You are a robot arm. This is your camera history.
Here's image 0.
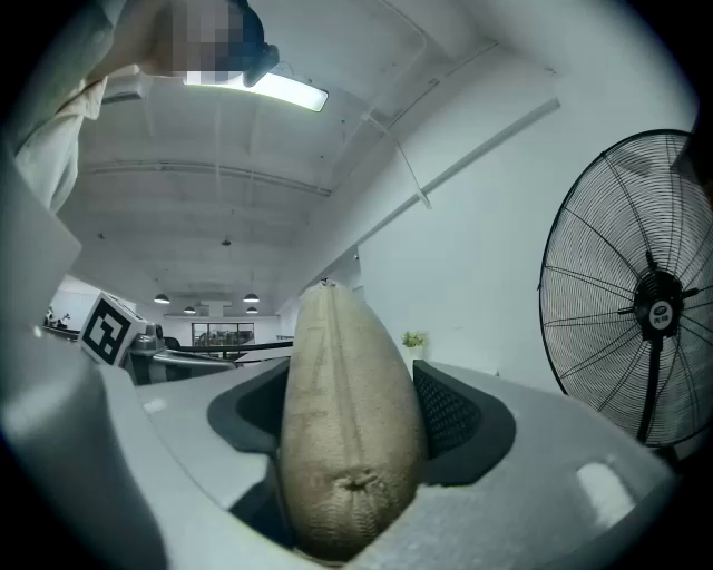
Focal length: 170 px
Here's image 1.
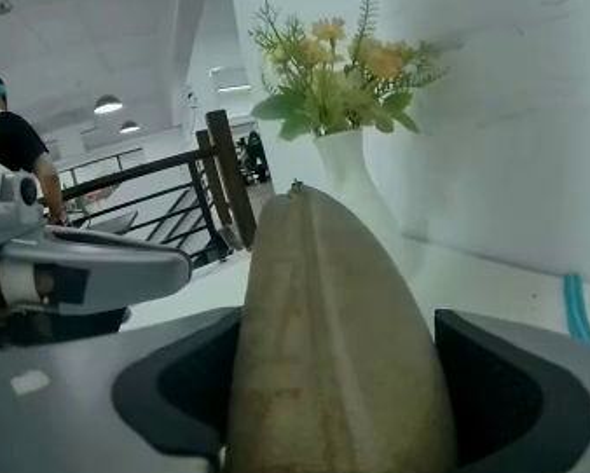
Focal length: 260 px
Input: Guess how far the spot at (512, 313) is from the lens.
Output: around 0.20 m
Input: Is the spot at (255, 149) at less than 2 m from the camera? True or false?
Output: false
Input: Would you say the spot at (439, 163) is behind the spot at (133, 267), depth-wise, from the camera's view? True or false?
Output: true
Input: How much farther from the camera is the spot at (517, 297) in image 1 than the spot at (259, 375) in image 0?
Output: 0.15 m
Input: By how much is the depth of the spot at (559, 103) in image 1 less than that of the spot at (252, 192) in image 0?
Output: 2.24 m
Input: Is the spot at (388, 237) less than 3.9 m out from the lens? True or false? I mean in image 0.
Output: true
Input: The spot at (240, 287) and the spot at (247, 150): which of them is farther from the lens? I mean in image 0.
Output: the spot at (240, 287)
